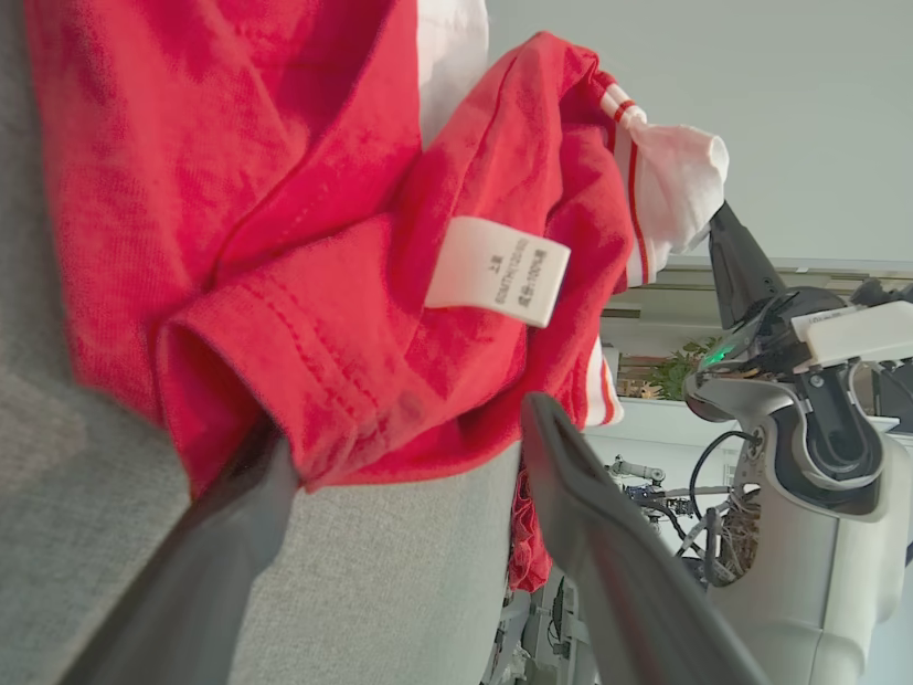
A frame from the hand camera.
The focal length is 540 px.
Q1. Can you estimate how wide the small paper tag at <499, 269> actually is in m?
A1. 0.019 m.

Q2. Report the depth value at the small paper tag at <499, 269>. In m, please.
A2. 0.119 m.

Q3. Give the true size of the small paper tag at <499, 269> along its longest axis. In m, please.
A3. 0.027 m.

